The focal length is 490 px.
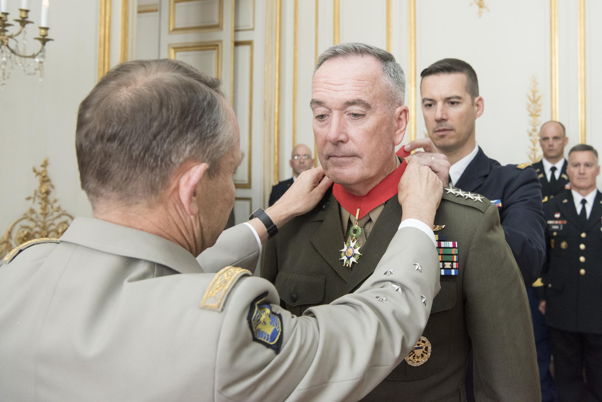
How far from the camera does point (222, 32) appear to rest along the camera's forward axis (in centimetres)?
518

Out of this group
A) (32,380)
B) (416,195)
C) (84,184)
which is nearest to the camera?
(32,380)

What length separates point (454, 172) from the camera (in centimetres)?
220

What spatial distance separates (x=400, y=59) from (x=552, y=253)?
94.1 inches

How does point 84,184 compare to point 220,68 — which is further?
point 220,68

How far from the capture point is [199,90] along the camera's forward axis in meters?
0.92

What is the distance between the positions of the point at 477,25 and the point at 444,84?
2.84m

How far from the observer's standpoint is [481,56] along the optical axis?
466cm

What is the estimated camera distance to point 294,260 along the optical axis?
5.16ft

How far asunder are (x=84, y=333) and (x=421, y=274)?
2.16 feet

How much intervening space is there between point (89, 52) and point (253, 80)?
2485mm

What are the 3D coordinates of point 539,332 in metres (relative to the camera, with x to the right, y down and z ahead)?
(1.90, 1.05, 3.90)

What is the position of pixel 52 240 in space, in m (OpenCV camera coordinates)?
(-0.52, 0.08, 1.02)

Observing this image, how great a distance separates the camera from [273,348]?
2.54 ft

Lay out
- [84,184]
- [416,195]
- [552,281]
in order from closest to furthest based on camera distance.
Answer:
1. [84,184]
2. [416,195]
3. [552,281]

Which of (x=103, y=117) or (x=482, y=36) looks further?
(x=482, y=36)

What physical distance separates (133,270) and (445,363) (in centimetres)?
91

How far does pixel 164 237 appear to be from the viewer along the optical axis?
928 millimetres

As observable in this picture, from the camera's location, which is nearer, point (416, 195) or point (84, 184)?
point (84, 184)

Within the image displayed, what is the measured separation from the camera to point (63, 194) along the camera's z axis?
2.95 meters

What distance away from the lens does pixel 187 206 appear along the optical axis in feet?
3.01

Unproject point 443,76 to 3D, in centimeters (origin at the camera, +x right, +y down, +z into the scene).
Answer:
(67, -59, 230)

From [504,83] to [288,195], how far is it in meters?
3.72
